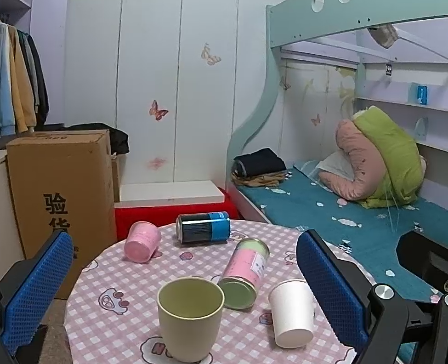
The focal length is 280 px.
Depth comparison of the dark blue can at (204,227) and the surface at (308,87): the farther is the surface at (308,87).
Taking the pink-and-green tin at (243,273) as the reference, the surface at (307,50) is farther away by one hundred forty-seven centimetres.
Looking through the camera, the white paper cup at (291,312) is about thirty-five centimetres away.
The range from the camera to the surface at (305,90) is two hundred two centimetres.
